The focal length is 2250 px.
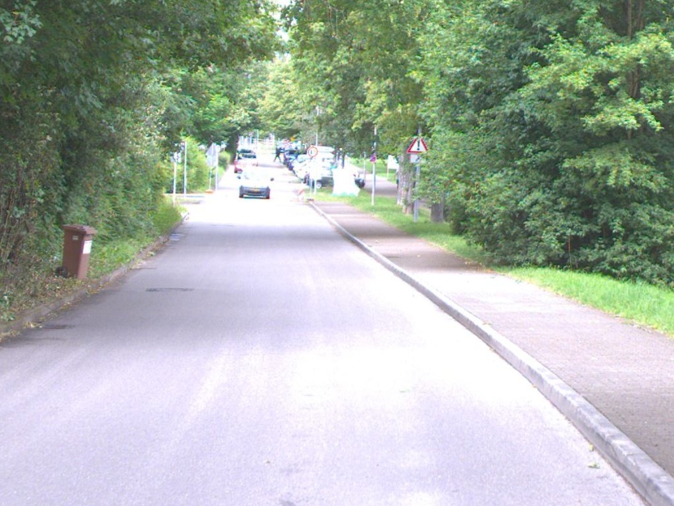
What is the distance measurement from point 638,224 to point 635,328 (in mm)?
16749

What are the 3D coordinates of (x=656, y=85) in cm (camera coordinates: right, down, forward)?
(633, -329, 4443)

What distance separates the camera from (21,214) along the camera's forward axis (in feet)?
105

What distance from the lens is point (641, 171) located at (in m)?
42.7

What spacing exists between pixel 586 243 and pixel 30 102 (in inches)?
747

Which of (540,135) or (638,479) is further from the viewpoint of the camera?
(540,135)

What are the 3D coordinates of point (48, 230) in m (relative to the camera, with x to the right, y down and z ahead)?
(-4.22, -0.33, 33.11)

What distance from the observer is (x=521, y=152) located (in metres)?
45.4

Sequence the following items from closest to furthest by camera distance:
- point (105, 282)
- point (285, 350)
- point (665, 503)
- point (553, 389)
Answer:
1. point (665, 503)
2. point (553, 389)
3. point (285, 350)
4. point (105, 282)

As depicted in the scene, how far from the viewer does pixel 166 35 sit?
28.0 m

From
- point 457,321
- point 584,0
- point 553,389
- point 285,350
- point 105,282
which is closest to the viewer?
point 553,389

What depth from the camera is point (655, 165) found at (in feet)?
150

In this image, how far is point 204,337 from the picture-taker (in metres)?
27.4

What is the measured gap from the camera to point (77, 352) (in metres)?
24.5

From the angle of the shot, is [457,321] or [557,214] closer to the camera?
[457,321]

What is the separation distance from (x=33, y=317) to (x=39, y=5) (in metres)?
4.89

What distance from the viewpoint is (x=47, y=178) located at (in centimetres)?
3287

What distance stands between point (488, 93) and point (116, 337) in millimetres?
22874

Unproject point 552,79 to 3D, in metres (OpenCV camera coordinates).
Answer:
(4.13, -3.29, 43.09)

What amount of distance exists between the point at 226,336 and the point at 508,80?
18765 mm

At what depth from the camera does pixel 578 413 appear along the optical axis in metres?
16.8

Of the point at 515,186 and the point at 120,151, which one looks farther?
the point at 515,186

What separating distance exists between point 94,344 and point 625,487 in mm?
13872
